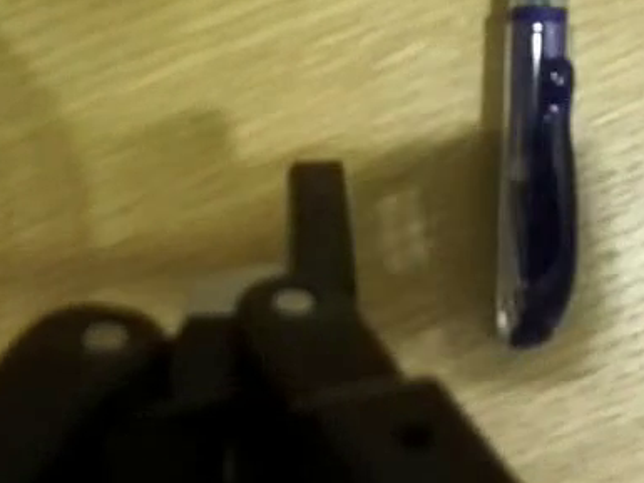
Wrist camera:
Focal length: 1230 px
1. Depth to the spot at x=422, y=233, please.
20.9 centimetres
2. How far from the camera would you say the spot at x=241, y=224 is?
20.6 centimetres
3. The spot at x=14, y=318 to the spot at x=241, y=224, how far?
4.1 centimetres
